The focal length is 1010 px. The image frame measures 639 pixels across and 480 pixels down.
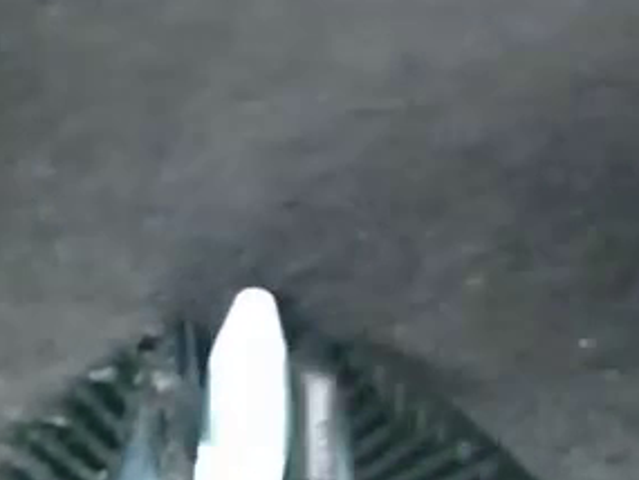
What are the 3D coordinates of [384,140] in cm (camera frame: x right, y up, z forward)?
(0.6, 1.0, 9.9)

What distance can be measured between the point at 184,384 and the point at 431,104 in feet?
0.140

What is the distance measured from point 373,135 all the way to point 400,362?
0.093 ft

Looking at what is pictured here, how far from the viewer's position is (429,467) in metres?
0.102

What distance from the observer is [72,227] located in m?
0.106

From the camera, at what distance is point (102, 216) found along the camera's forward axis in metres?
0.105

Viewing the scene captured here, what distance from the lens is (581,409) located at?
0.114 meters

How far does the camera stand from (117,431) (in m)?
0.105

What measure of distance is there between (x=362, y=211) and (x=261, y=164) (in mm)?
11

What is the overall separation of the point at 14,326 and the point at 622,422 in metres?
0.069

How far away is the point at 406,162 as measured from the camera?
0.327ft

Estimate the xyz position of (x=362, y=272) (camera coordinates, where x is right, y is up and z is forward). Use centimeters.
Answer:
(0.4, -0.3, 10.6)

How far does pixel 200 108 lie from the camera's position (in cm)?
9.8

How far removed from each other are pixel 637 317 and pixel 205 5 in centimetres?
5.5

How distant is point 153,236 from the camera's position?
10.5 cm

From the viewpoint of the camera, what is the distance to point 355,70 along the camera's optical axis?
0.312 feet

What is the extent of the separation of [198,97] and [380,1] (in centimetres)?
2.0

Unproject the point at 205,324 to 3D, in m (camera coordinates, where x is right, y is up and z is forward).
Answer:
(-0.013, -0.009, 0.112)
